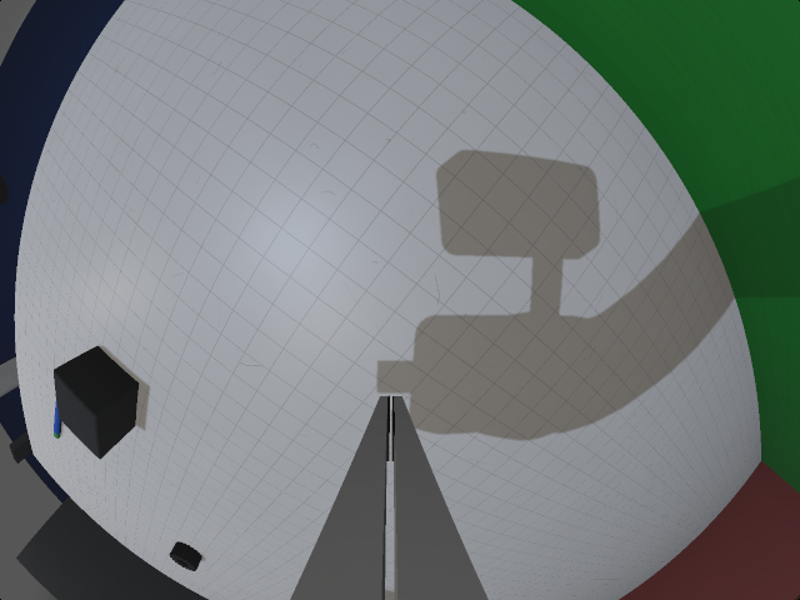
[request] Which direction, left or right, aligns the end effector with the gear?
[reply] left
[request] For the fingertips, which is closer: the cube or the spot at x=439, y=373?
[reply] spot at x=439, y=373
[request] How far does the spot at x=641, y=145 sit from the gripper fingertips in m? Leave out the unit.
[reply] 0.196
[request] Could you work out the full three-part move from my fingertips to the spot at x=175, y=526 in m?
[reply] left by 0.224, down by 0.206, forward by 0.027
[request] How much reach is still needed along the approach axis to get level with the gear in m? Leave out the unit.
[reply] 0.010
